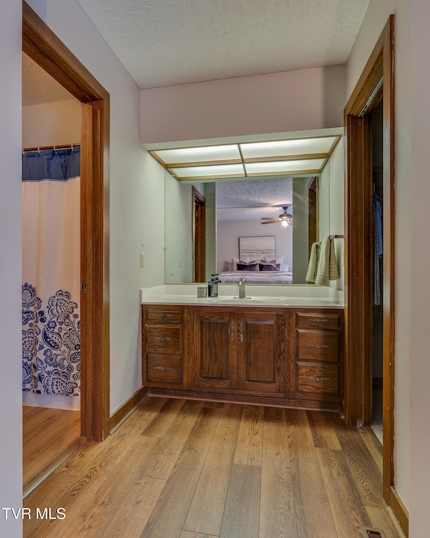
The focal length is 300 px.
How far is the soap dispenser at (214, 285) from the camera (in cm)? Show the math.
Opposite edges: (215, 273), (212, 297)
Real size ≈ 22.9 cm
Apparent size = √((215 − 212)² + (297 − 273)²) = 24 px
Depth = focal length × real size ÷ apparent size = 300 × 22.9 ÷ 24 = 286.2 cm
